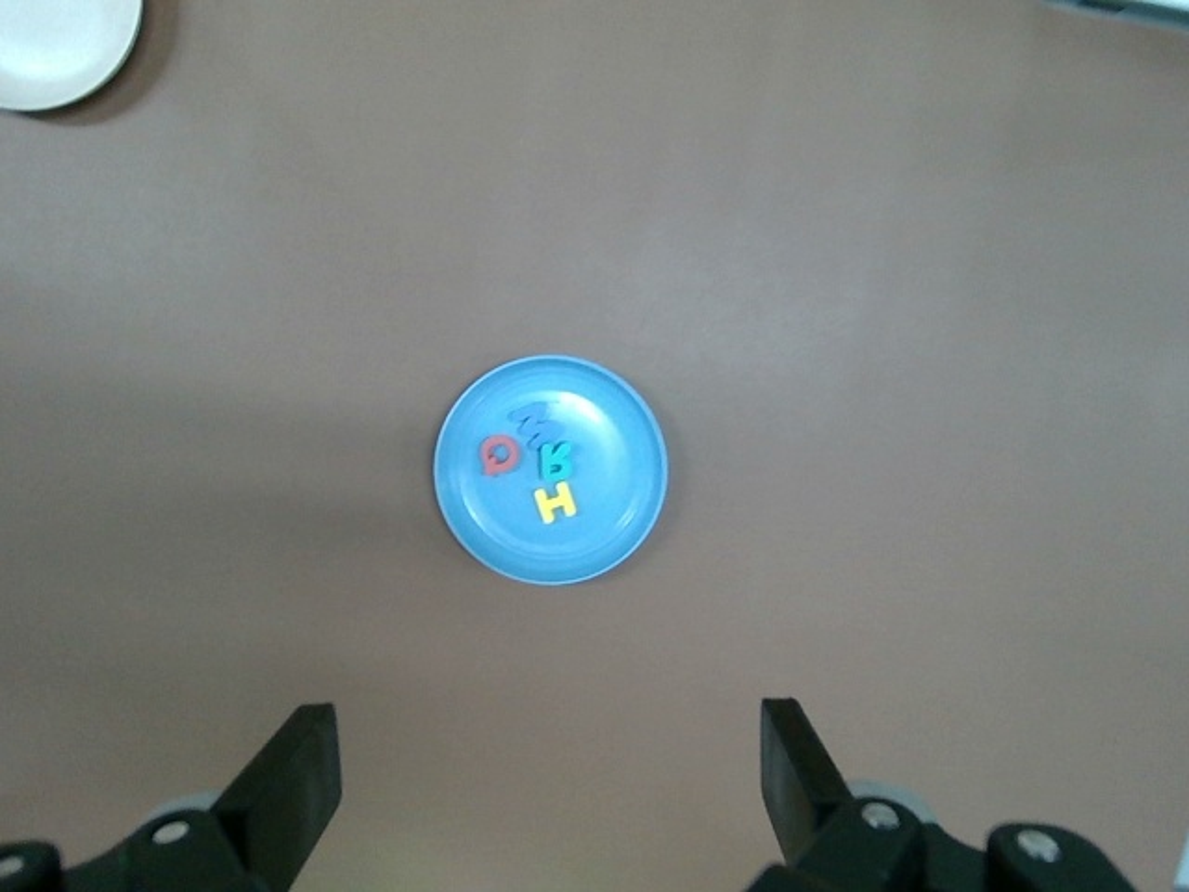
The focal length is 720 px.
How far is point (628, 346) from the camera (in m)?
0.625
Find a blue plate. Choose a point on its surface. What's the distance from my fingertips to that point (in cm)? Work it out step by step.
Where the fingertips would meet: at (551, 710), depth ≈ 16.4 cm
Blue plate: at (550, 463), depth ≈ 62.8 cm
Ahead = object depth - fingertip depth = 62.8 - 16.4 = 46.4 cm
Right of the fingertips ≈ -3.1 cm
Down from the fingertips ≈ -4.7 cm
Straight-line distance = sqrt(ahead^2 + right^2 + down^2) = sqrt(46.4^2 + (-3.1)^2 + (-4.7)^2) = 46.7 cm
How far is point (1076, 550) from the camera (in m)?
0.652
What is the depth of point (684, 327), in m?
0.624
